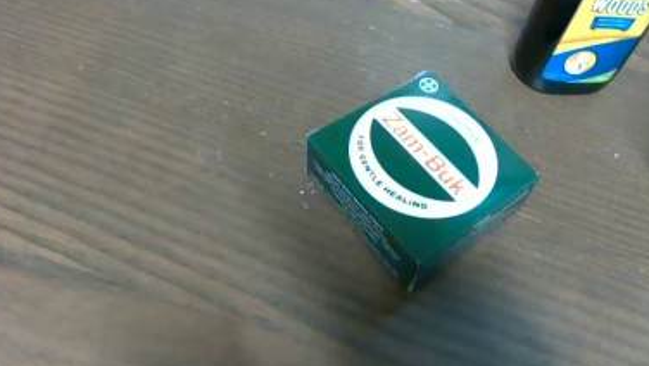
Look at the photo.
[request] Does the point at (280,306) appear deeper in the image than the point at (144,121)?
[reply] No.
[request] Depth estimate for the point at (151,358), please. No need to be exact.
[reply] 188 mm, roughly.
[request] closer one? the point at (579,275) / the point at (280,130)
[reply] The point at (579,275).
